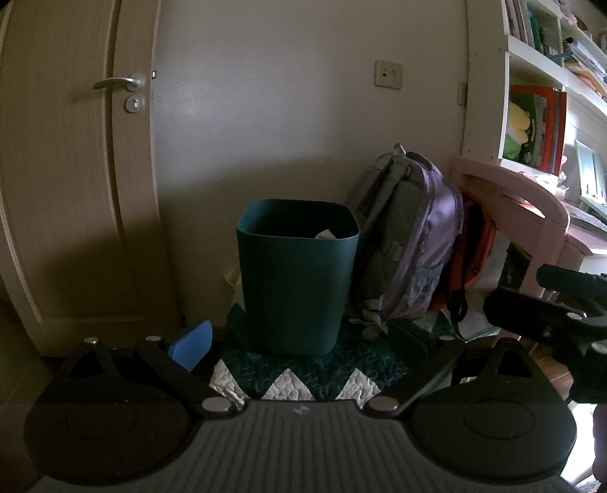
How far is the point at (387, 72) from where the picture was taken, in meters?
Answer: 0.685
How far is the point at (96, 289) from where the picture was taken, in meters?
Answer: 0.782
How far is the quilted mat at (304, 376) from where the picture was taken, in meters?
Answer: 0.533
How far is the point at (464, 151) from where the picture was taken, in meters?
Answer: 0.771
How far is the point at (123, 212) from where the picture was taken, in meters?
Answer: 0.712
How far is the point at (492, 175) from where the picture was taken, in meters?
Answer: 0.585
